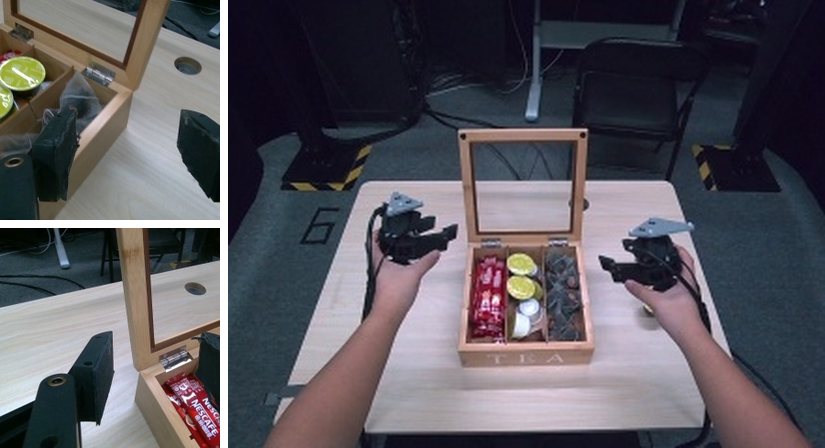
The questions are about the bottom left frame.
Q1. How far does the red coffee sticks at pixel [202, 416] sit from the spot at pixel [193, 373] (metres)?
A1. 0.064 metres

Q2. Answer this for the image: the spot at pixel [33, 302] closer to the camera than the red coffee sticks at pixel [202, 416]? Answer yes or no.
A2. No

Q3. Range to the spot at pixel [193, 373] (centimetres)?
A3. 24.5 centimetres

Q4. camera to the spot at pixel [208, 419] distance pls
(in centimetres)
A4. 19.1 centimetres

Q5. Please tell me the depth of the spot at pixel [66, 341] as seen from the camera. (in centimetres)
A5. 34.0 centimetres

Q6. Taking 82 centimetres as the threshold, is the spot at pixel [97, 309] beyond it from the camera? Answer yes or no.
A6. No

